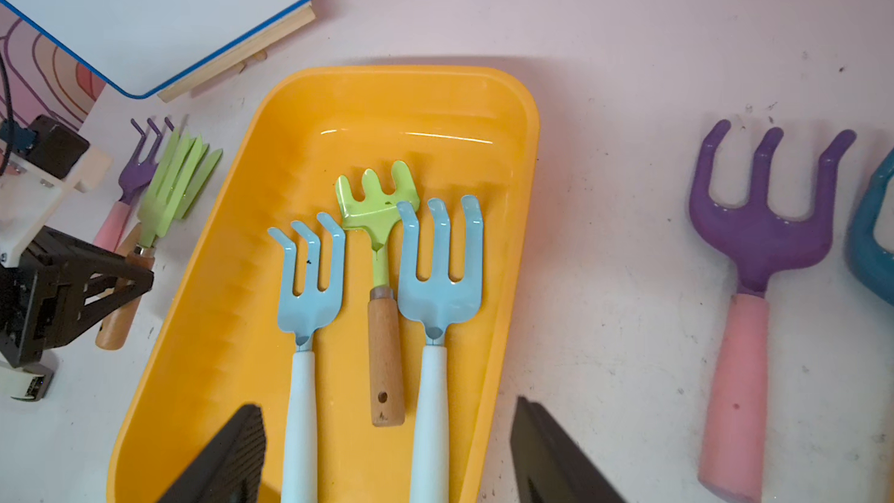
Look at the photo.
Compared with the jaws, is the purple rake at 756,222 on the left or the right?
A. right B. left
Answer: A.
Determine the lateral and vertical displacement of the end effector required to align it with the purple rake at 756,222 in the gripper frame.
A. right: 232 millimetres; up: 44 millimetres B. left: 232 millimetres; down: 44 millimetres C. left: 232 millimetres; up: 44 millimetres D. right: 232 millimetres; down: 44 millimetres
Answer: D.
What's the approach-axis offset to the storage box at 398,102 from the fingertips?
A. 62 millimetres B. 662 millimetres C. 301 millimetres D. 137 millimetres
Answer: C.
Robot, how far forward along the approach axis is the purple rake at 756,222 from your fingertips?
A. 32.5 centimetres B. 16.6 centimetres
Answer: B.
